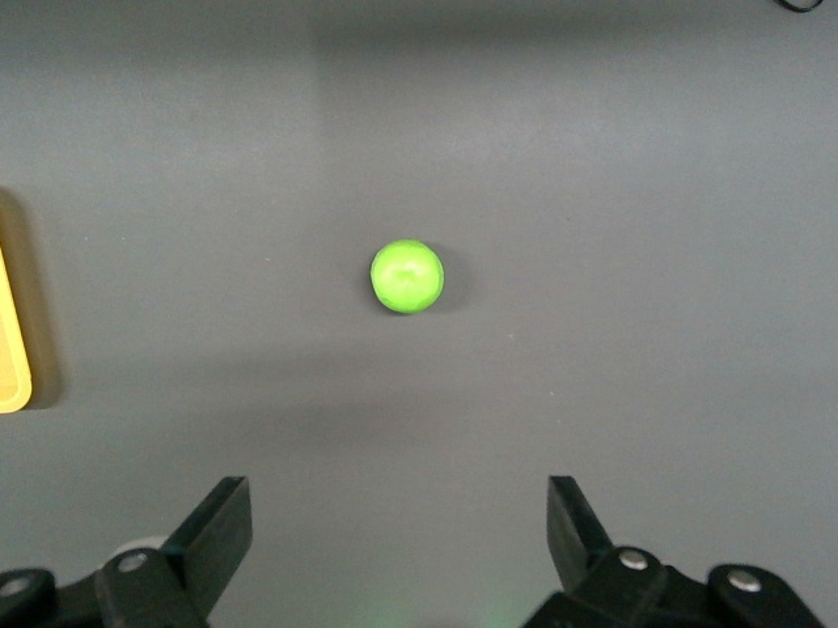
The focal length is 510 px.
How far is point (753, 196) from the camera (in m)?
0.553
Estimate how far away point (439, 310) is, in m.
0.587
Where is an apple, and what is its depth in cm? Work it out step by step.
Location: (407, 278)
Opposite edges: (369, 277), (444, 277)
Size in pixels = 444 - 369 = 75 px
Physical size ≈ 7.8 cm
Distance from the camera = focal length · physical size / size in pixels = 510 · 7.8 / 75 = 53.0 cm
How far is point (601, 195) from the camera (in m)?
0.556
